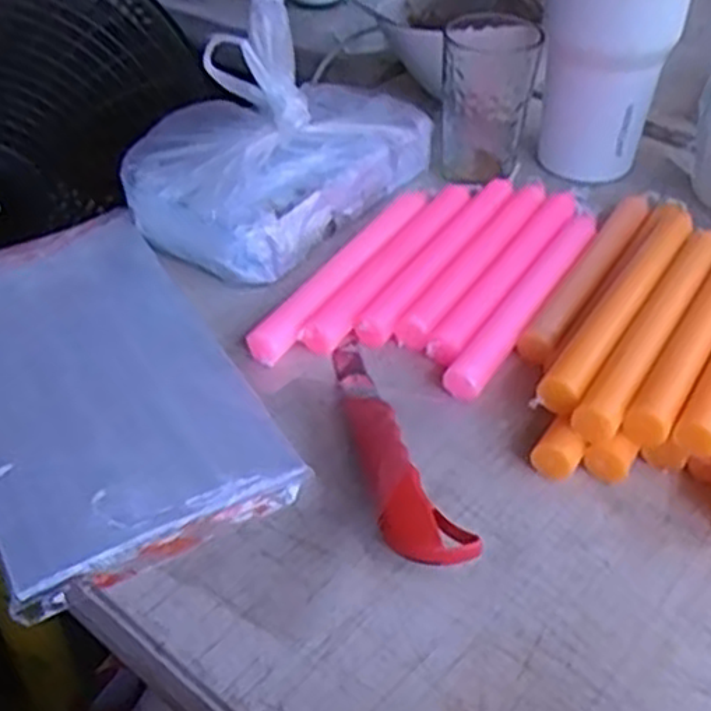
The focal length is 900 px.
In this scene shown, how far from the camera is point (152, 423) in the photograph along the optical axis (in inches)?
19.05

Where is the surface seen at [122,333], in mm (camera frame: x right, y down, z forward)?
(-142, -14, 543)

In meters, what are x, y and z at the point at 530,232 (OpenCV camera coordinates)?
(0.120, -0.085, 0.623)

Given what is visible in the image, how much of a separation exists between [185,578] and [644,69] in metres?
0.487

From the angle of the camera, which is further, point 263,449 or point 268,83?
point 268,83

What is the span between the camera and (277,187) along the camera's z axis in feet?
1.998

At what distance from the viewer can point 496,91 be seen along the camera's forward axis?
0.657m

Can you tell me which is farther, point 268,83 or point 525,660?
point 268,83

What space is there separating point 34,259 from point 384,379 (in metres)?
0.256

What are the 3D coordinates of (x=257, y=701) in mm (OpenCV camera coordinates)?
(-42, 147, 377)

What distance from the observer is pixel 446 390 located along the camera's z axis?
51.7 centimetres

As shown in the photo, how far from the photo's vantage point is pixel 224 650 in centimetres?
39.6

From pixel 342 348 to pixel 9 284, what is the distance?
0.732 feet

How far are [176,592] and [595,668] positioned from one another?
193 millimetres

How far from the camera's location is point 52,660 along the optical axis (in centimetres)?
84.9

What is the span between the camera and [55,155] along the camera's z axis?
78.5cm

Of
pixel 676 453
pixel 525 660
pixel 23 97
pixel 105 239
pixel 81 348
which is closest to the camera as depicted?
pixel 525 660

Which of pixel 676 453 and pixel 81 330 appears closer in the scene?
pixel 676 453

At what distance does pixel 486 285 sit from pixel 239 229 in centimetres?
16.1

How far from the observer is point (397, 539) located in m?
0.421

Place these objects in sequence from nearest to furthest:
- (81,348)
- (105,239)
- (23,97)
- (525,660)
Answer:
(525,660)
(81,348)
(105,239)
(23,97)

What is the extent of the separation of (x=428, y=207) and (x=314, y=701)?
0.378 m

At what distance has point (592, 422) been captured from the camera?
1.516ft
